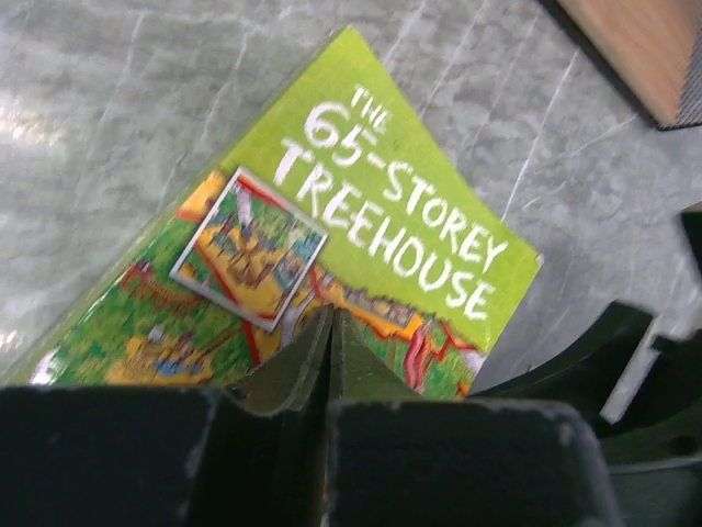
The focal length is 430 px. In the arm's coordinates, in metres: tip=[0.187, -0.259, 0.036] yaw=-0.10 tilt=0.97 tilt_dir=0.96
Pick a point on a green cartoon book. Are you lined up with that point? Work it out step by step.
Green cartoon book: pixel (337, 180)
Spot straight below the gripper: (294, 305)
Error right in the picture ≈ 0.002 m
Error up in the picture ≈ 0.047 m
Picture right, in the arm's axes = (cos(yaw), sin(yaw)) = (cos(-0.10), sin(-0.10)) = (0.995, -0.100)
Picture up, in the arm's axes = (-sin(yaw), cos(yaw)) = (0.100, 0.995)
Move = error right × picture right + error up × picture up = 0.002 × (0.995, -0.100) + 0.047 × (0.100, 0.995) = (0.007, 0.047) m
New position = tip + move = (0.187, -0.259) + (0.007, 0.047) = (0.194, -0.212) m
Length of the move = √(0.007² + 0.047²) = 0.048 m
Lined up (within 0.02 m)? 0.048 ≥ 0.02, so no
